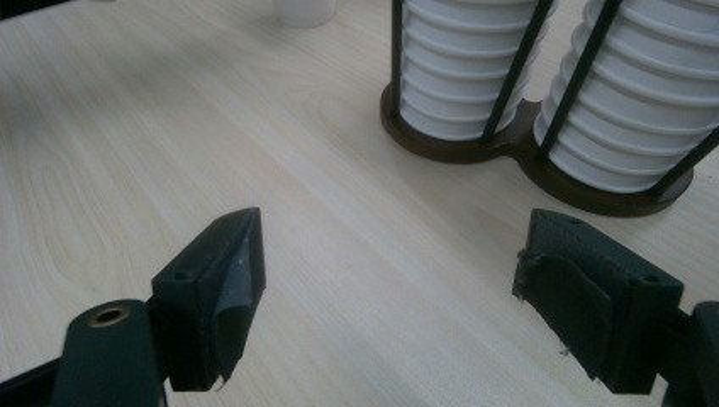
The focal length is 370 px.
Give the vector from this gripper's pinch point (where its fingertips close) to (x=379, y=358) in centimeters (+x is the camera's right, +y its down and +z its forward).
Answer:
(0.1, 6.6, 6.0)

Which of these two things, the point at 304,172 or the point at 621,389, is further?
the point at 304,172

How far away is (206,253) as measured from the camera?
74mm

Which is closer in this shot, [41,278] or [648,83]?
[648,83]

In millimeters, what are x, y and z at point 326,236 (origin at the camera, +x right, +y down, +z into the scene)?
(-19, 20, 218)

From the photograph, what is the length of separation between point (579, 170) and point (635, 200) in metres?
0.035

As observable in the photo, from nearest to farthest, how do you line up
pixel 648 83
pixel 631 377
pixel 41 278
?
pixel 631 377
pixel 648 83
pixel 41 278

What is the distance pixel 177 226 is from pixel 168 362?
0.579 feet

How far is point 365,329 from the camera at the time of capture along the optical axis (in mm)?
181

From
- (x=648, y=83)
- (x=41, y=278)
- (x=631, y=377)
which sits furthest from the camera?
(x=41, y=278)

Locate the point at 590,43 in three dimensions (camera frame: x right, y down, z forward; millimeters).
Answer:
(109, -75, 172)

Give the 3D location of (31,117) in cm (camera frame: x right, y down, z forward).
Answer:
(-26.7, -7.0, 29.8)

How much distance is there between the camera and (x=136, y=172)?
0.257 metres

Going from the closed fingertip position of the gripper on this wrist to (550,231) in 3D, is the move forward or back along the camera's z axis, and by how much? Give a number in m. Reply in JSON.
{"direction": "back", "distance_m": 0.025}

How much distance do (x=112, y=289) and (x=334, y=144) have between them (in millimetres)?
162

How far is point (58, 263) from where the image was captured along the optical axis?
210 mm

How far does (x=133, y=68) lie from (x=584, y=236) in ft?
1.296

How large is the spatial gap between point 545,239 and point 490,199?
0.485 ft

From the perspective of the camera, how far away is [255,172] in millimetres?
254

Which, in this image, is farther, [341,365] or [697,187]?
[697,187]

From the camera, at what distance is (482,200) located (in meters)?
0.231

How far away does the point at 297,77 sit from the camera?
326 millimetres

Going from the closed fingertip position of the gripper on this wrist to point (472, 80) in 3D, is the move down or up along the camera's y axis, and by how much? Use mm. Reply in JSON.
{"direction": "up", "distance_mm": 77}

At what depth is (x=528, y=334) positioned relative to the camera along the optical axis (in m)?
0.177

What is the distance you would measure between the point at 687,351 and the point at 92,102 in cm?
39.1

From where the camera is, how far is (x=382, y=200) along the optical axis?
0.766ft

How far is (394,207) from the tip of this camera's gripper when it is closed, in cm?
11.8
